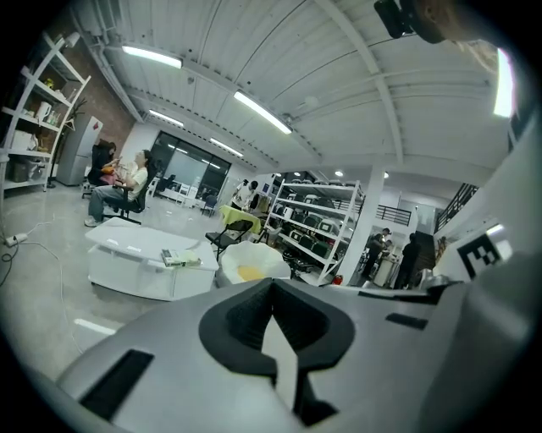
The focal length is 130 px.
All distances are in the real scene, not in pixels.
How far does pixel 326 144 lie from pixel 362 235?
214.0cm

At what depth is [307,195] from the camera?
2811mm

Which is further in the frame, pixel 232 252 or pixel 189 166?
pixel 189 166

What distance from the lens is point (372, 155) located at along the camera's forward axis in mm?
2115

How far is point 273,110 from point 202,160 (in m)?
3.564

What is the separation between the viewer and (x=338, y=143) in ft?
7.795

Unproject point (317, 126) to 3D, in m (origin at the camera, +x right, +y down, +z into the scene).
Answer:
(0.931, -1.812, 2.164)

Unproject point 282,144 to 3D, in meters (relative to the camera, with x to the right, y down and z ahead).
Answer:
(0.338, -2.068, 3.340)

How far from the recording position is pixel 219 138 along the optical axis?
3.909 meters

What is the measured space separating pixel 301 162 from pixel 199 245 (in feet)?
12.065

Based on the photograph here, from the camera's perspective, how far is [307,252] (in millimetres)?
2253

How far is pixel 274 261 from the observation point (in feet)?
5.570

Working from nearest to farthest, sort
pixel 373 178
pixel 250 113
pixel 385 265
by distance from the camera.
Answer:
pixel 373 178
pixel 250 113
pixel 385 265

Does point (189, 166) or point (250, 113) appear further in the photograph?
point (189, 166)

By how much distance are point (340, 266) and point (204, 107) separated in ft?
15.869

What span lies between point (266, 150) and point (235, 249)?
12.096 feet

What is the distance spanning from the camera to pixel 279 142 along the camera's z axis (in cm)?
329.4

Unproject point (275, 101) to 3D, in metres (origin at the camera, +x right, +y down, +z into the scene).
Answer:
(0.094, -2.131, 1.873)

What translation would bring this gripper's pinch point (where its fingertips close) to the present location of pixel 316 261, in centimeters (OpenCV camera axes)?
(99.0, 93.2, 250.9)

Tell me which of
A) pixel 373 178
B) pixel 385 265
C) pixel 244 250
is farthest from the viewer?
pixel 385 265

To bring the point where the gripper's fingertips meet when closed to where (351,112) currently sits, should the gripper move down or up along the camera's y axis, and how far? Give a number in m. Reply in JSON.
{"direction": "up", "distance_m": 1.704}

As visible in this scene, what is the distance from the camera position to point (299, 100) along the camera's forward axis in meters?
1.685

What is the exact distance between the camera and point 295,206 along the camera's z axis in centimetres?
335.5

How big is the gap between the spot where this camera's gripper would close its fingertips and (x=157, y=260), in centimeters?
96.6

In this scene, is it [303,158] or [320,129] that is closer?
[320,129]

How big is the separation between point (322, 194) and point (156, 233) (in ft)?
10.215

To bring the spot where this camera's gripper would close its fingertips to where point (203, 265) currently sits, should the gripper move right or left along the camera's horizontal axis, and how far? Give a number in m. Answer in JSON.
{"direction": "left", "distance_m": 0.513}
